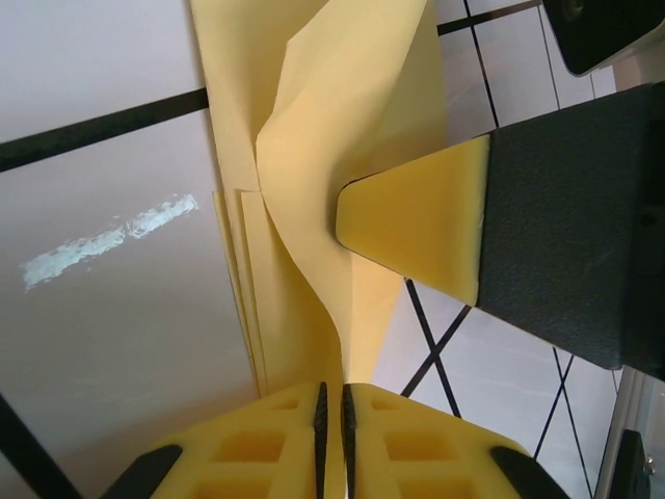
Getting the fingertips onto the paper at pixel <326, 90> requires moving 0.3cm to the left, 6.3cm up and 4.0cm forward.
